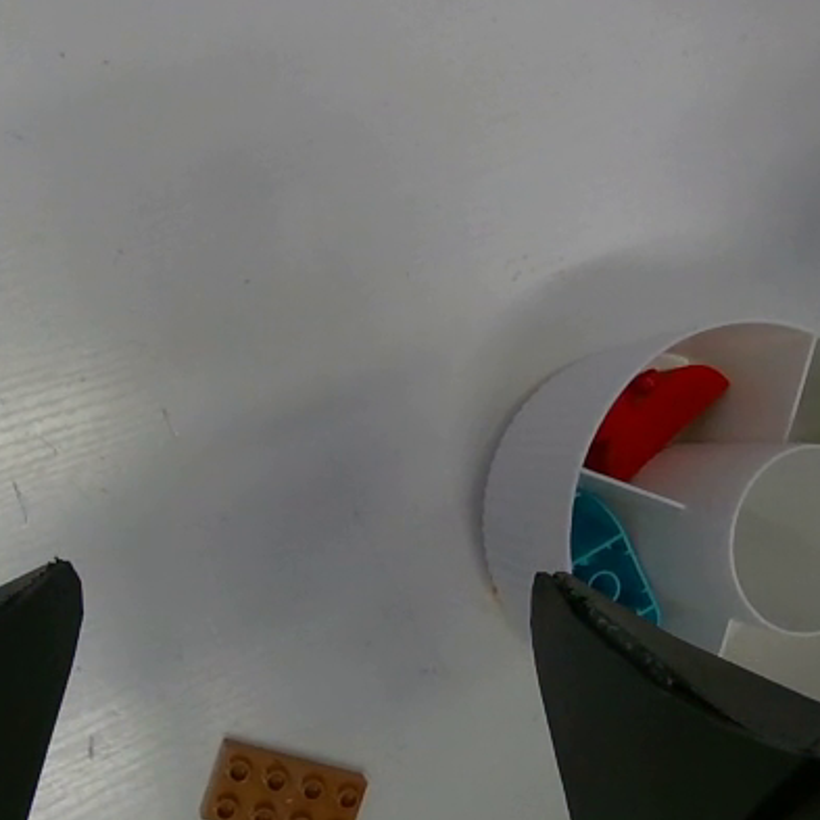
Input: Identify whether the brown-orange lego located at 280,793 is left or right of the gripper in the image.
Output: left
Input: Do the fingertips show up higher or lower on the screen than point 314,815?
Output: higher
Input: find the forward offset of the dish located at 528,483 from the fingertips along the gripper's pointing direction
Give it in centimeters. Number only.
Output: 11.1
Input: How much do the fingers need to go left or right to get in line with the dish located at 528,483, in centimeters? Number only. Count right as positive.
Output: +7.5
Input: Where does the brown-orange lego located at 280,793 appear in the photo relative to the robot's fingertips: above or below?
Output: below
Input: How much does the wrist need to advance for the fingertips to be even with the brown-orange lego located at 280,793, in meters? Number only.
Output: 0.035
